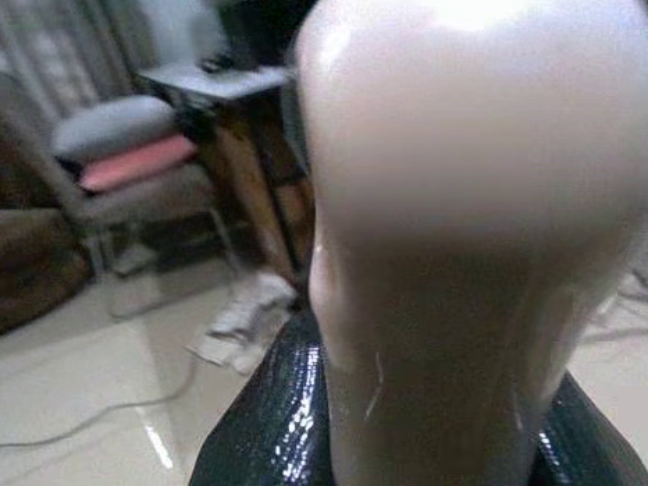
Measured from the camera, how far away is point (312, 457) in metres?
0.056

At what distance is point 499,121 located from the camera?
0.152 ft

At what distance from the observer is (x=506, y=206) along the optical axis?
0.047 m

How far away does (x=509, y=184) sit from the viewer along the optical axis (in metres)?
0.047

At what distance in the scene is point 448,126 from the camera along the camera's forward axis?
0.047m

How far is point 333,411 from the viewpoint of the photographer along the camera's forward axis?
5.6cm

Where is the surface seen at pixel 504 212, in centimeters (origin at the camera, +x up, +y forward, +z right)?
(0.3, 4.7, 1.5)

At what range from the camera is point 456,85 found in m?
0.047

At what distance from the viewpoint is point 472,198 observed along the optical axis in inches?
1.86

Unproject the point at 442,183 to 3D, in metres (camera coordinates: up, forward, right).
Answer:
(0.005, 0.047, 0.010)

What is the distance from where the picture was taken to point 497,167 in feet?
0.153

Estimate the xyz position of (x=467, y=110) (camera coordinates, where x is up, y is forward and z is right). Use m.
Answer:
(0.011, 0.047, 0.012)
